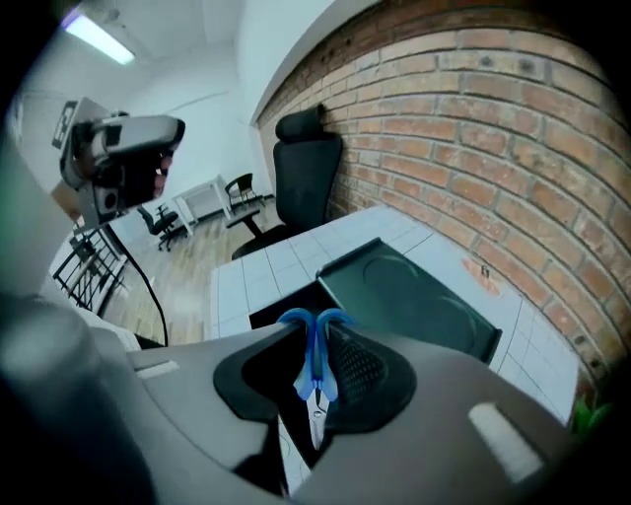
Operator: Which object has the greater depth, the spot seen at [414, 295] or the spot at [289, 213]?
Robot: The spot at [289, 213] is the more distant one.
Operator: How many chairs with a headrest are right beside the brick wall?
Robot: Just one
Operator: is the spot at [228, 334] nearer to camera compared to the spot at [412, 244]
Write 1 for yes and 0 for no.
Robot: 1
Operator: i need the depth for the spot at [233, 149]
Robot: 225.6 centimeters from the camera.
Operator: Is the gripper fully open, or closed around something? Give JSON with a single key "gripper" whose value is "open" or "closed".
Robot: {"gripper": "closed"}
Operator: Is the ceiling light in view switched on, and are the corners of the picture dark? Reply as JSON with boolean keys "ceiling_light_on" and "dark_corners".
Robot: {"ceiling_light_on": true, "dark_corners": true}
